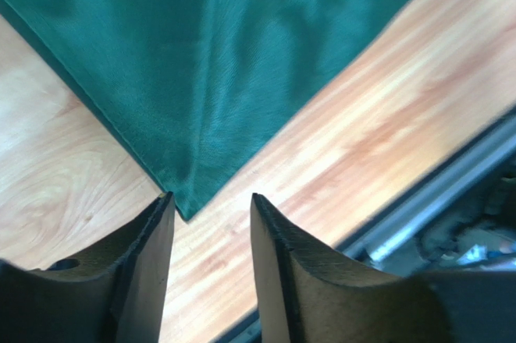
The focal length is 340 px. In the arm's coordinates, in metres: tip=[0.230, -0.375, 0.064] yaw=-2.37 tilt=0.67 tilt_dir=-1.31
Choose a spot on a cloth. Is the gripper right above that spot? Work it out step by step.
Cloth: at (193, 52)
Where the gripper would land: (176, 160)
Gap right in the picture ~ 0.010 m
Gap up in the picture ~ 0.062 m
Picture right, in the arm's axes = (cos(yaw), sin(yaw)) = (cos(-2.37), sin(-2.37)) = (-0.717, -0.697)
Picture up, in the arm's axes = (-sin(yaw), cos(yaw)) = (0.697, -0.717)
Move = gap right * picture right + gap up * picture up = 0.010 * (-0.717, -0.697) + 0.062 * (0.697, -0.717) = (0.036, -0.051) m
Goal = tip + move = (0.230, -0.375) + (0.036, -0.051) = (0.266, -0.426) m
Distance to move = sqrt(0.036**2 + (-0.051)**2) = 0.062 m
Lined up (within 0.02 m)? 0.062 >= 0.02, so no
